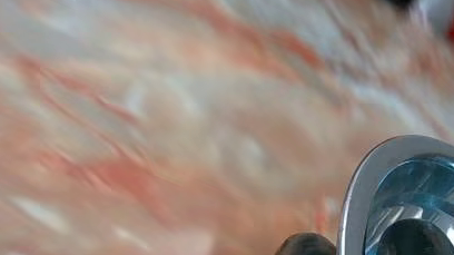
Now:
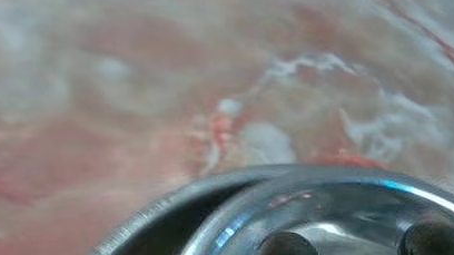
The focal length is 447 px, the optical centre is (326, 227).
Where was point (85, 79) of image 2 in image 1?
[231, 150]
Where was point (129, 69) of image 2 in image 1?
[264, 152]
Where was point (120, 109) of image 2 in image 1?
[251, 181]
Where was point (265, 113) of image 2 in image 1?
hidden
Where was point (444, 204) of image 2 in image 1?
out of view
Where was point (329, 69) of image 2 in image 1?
hidden
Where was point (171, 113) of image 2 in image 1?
[288, 196]
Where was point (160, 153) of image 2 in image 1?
[274, 224]
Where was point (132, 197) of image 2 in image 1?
[247, 252]
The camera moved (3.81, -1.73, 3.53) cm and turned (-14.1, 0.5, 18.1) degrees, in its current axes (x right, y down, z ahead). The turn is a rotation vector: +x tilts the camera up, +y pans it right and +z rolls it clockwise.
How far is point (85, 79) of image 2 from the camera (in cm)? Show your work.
Same point in image 1: (231, 150)
Lens distortion: small
With the camera's turn undone = (231, 150) rotated by (14.1, -0.5, -18.1) degrees = (182, 69)
Disparity in x = 182 - 85 = 97 px
Pixels from centre = 182 - 326 = -144 px
Depth = (focal length * move right - pixels from centre * move ahead) / disparity = (447 * 3.81 - (-144) * 3.53) / 97 = (1703.07 - (-508.32)) / 97 = 2211.39 / 97 = 22.8 cm
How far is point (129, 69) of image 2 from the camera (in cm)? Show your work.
Same point in image 1: (264, 152)
Lens distortion: small
With the camera's turn undone = (264, 152) rotated by (14.1, -0.5, -18.1) degrees = (216, 60)
Disparity in x = 216 - 129 = 87 px
Pixels from centre = 216 - 326 = -110 px
Depth = (focal length * move right - pixels from centre * move ahead) / disparity = (447 * 3.81 - (-110) * 3.53) / 87 = (1703.07 - (-388.3)) / 87 = 2091.37 / 87 = 24.0 cm
